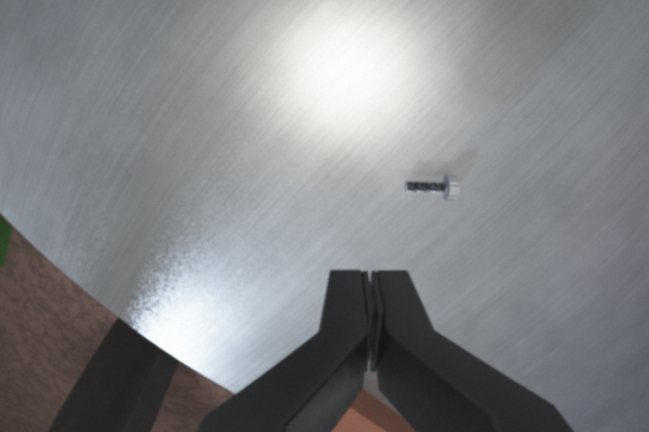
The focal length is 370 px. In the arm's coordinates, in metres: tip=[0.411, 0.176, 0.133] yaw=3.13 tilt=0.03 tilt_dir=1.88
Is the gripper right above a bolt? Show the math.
Bolt: pixel (443, 187)
Spot straight below the gripper: (356, 224)
Error right in the picture ≈ 0.031 m
Error up in the picture ≈ 0.018 m
Picture right, in the arm's axes = (cos(yaw), sin(yaw)) = (cos(3.13), sin(3.13)) = (-1.000, 0.012)
Picture up, in the arm's axes = (-sin(yaw), cos(yaw)) = (-0.012, -1.000)
Move = error right × picture right + error up × picture up = 0.031 × (-1.000, 0.012) + 0.018 × (-0.012, -1.000) = (-0.031, -0.018) m
Target = tip + move = (0.411, 0.176) + (-0.031, -0.018) = (0.380, 0.158) m
Distance to move = √((-0.031)² + (-0.018)²) = 0.036 m
Lined up (within 0.02 m)? 0.036 ≥ 0.02, so no
